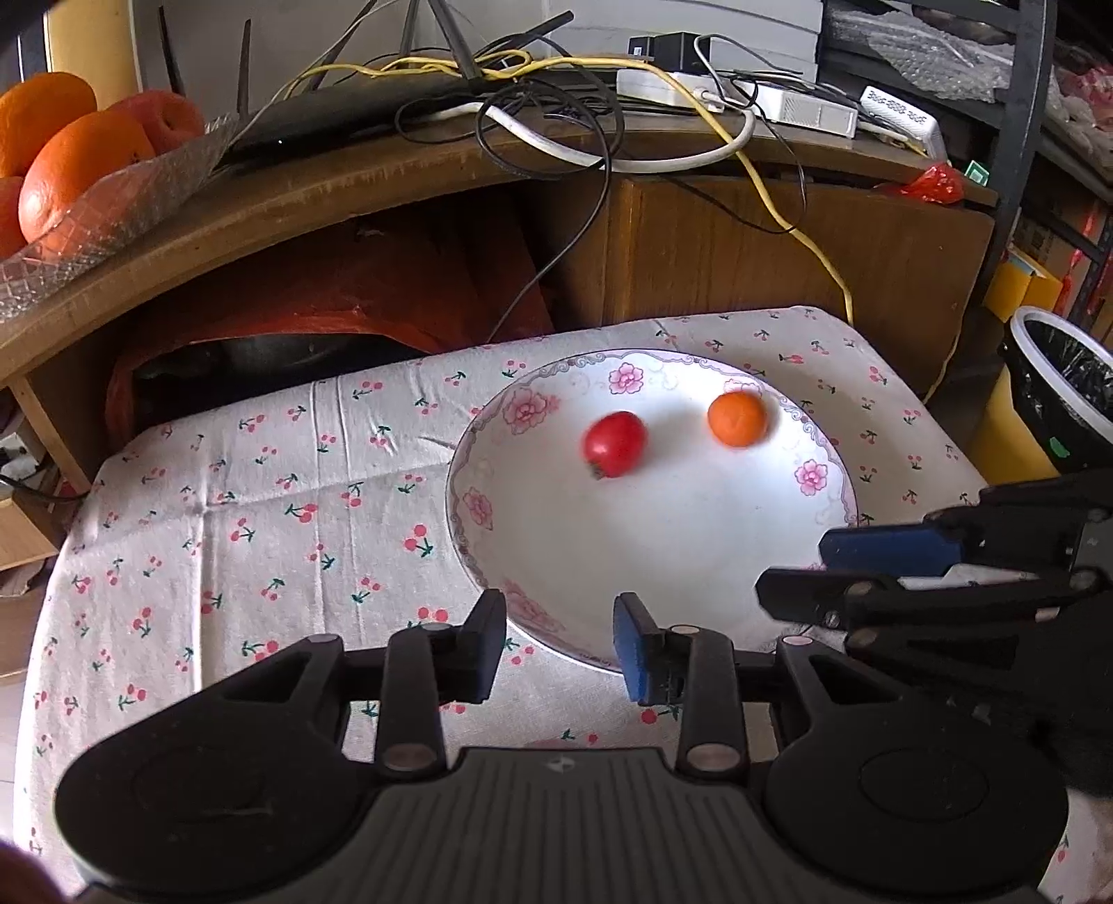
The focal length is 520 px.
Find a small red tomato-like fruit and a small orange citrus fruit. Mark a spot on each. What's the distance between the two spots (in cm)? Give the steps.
Small red tomato-like fruit: at (614, 443), depth ≈ 24.5 cm
Small orange citrus fruit: at (739, 419), depth ≈ 24.9 cm
Offset in the image plane ≈ 6.6 cm
Depth offset = 24.9 - 24.5 = 0.4 cm
Straight-line distance = √(offset in the image plane² + depth offset²) = √(6.6² + 0.4²) = 6.6 cm
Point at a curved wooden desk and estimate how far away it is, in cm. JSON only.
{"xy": [419, 174], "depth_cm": 21.7}
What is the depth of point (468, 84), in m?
0.30
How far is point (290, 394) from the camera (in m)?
0.29
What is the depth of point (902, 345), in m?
0.43
